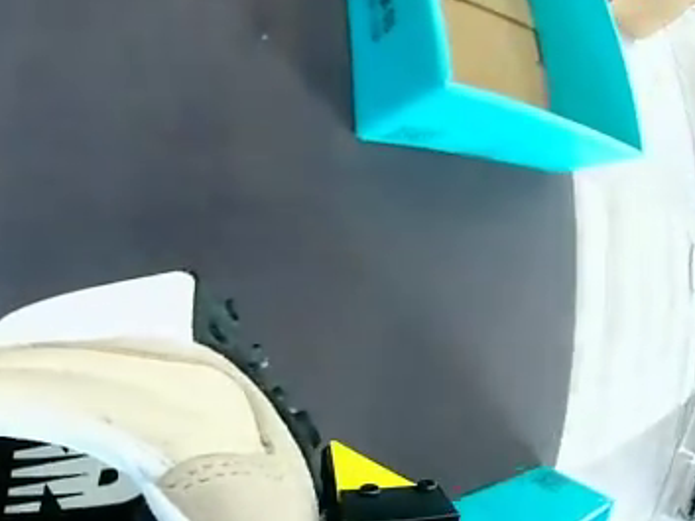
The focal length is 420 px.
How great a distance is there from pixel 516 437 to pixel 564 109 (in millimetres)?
431

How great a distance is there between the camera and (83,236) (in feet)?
0.95

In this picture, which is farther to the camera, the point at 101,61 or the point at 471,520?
the point at 471,520

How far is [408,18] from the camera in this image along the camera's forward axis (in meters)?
0.28

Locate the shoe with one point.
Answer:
(36, 417)

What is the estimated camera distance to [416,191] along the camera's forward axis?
1.349ft

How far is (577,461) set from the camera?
1751 millimetres

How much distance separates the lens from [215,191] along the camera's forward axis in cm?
33.5

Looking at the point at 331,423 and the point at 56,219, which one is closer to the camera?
the point at 56,219

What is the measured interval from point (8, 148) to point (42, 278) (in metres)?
0.12

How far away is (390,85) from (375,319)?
0.701 ft

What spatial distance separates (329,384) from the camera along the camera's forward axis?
37.5cm

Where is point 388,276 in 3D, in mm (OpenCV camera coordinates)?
(40, 15, 398)

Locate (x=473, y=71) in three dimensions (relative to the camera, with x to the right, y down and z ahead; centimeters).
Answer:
(15.3, -22.4, 44.0)

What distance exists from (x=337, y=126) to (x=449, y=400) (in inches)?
12.12

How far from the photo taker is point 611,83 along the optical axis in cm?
39.2

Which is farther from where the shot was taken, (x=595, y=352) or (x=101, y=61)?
(x=595, y=352)

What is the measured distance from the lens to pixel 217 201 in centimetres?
33.6
